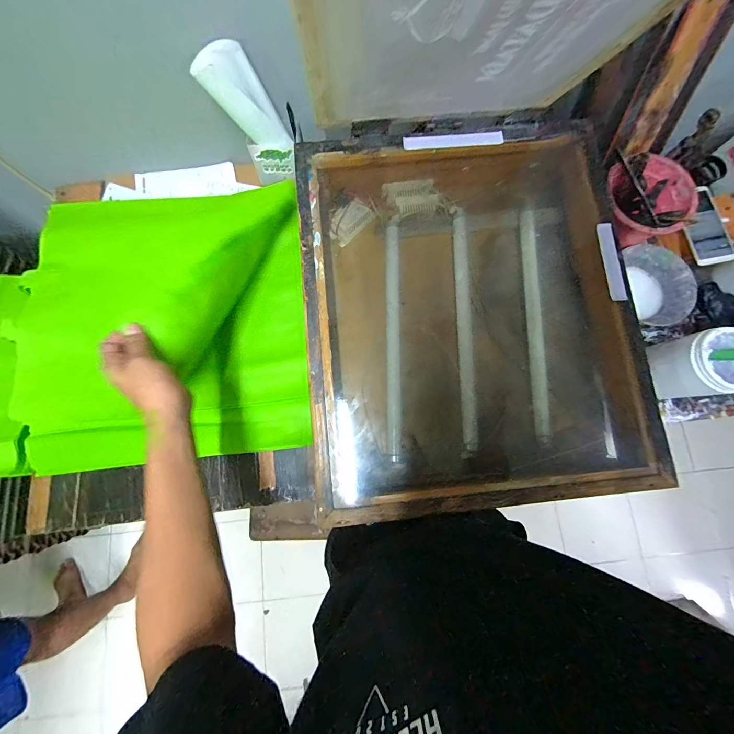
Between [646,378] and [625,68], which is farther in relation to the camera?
[625,68]

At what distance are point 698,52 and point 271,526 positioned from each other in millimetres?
1558

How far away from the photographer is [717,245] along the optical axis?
608 mm

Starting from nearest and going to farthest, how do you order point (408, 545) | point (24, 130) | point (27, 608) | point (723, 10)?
point (408, 545) < point (723, 10) < point (24, 130) < point (27, 608)

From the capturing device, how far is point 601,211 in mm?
503

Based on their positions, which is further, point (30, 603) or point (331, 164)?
point (30, 603)

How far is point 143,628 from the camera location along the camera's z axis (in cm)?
28.3

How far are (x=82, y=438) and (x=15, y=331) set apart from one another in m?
0.219

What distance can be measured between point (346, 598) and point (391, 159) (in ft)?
2.105

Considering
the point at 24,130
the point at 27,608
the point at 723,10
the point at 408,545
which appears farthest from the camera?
the point at 27,608

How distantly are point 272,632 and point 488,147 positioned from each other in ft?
5.309

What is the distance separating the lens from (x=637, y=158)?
0.535 m

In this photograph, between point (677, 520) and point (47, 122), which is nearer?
point (47, 122)

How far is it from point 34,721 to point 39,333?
5.723ft

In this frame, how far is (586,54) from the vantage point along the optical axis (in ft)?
1.181

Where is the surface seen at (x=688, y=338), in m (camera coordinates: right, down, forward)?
(0.532, -0.047, 0.528)

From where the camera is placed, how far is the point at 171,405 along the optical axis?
363 millimetres

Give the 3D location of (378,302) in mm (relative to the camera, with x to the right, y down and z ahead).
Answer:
(22, -127, 633)

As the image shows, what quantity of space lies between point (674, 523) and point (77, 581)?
248.1cm

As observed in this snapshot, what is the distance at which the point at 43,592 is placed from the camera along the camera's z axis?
4.343 ft

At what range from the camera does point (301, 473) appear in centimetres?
57.8

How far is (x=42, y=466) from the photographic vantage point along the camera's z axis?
1.869 ft

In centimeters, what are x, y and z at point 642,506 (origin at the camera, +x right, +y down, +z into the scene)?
(119.1, 60.3, 138.1)
